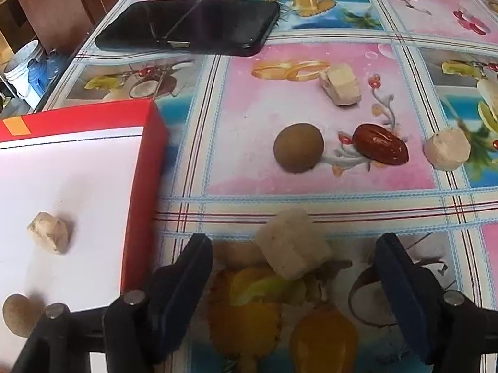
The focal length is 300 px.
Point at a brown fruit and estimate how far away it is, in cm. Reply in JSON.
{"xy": [373, 141], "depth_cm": 14.8}
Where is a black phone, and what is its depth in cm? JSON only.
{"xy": [199, 26], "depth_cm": 21.8}
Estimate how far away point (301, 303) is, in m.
0.118
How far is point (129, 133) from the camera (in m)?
0.158
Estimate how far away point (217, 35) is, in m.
0.210
